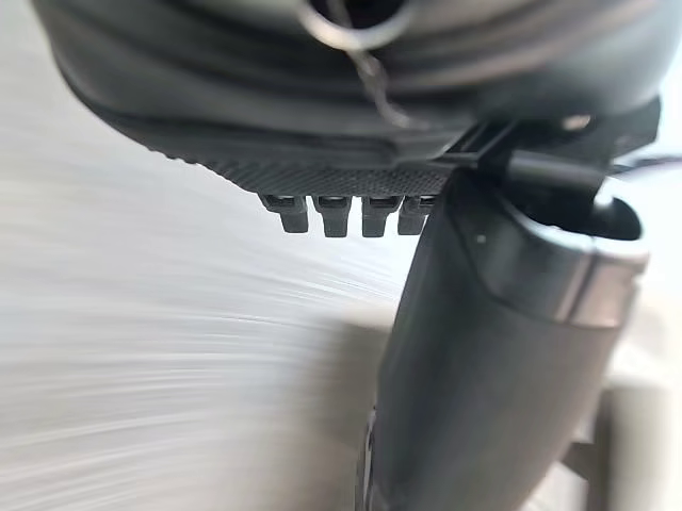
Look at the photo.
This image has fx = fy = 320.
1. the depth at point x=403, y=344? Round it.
Around 7 cm.
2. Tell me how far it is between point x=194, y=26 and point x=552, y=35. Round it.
Around 4 cm.
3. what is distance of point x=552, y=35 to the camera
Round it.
Around 4 cm.
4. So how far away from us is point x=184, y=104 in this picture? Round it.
Around 5 cm.
